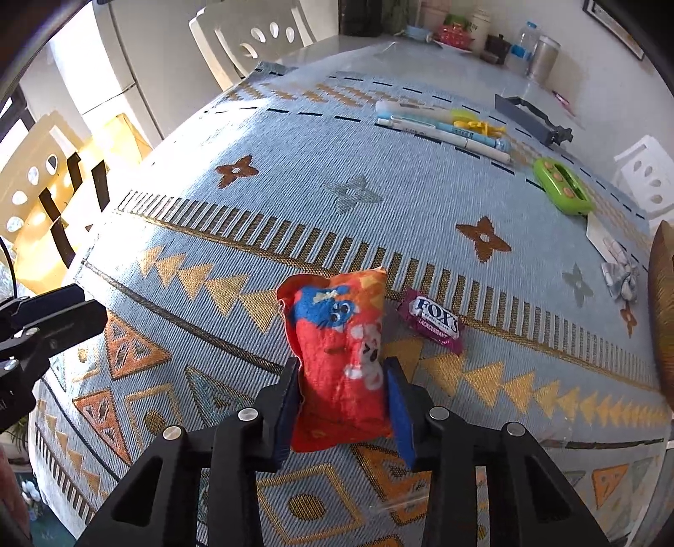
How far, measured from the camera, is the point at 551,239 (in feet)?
0.53

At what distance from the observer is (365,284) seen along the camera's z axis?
121 mm

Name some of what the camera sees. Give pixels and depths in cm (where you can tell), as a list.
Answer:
- crumpled silver wrapper [621,274]
- red-orange snack packet [341,349]: 10.9 cm
- cloth [295,181]: 17.7 cm
- black tray [533,116]
- purple wrapped candy [432,322]: 13.0 cm

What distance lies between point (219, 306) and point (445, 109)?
0.29 metres

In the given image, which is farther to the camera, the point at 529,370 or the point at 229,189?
the point at 229,189

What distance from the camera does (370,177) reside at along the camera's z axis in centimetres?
17.8

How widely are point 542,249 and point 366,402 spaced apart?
0.18m

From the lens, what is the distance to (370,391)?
102mm

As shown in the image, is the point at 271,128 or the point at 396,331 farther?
the point at 271,128

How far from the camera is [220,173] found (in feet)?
0.61

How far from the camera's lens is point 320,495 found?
10.3cm

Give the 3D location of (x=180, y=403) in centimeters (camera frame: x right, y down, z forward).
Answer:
(-9.2, 6.0, 12.0)

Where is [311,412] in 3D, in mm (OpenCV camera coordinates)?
(-12, 49, 103)

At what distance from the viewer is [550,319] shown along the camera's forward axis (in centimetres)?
13.6

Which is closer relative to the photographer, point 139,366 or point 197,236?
point 139,366

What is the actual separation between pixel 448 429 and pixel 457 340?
0.237 ft

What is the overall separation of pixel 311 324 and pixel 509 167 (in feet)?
0.79

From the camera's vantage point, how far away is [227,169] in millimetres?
187
